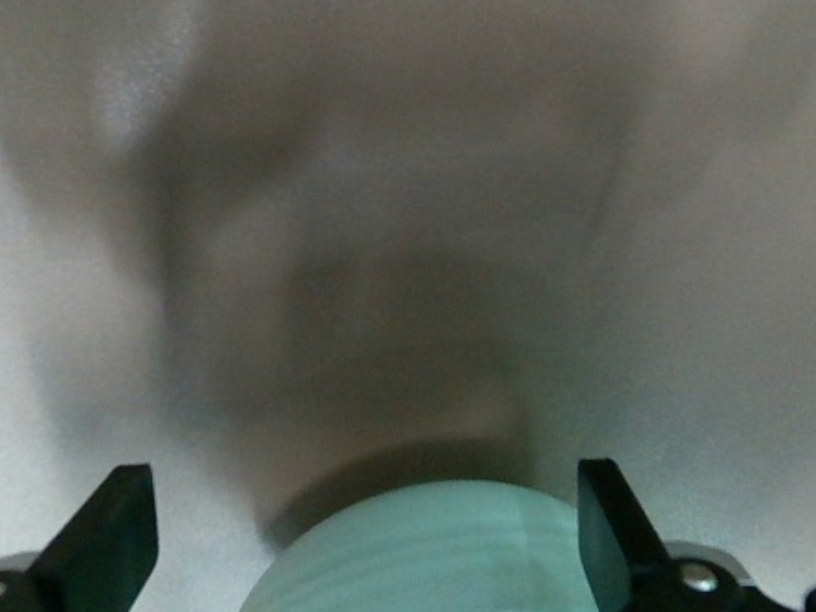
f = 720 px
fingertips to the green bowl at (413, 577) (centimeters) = 2.5
